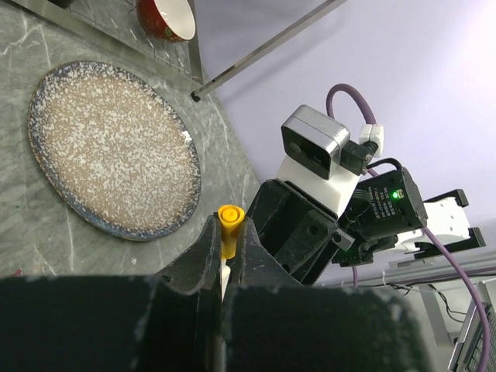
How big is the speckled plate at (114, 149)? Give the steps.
Real span ≈ 26.6 cm
Opposite edges: (43, 78), (185, 220)
Span in the image = √((185 − 43)² + (220 − 78)²) = 201 px
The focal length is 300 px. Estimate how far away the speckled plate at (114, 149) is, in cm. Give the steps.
Depth = focal length × real span ÷ span in the image = 300 × 26.6 ÷ 201 = 39.7 cm
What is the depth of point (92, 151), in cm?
40.0
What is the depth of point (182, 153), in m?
0.546
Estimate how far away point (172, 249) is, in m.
0.470
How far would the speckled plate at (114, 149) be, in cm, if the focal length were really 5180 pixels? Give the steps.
Depth = focal length × real span ÷ span in the image = 5180 × 26.6 ÷ 201 = 685.5 cm
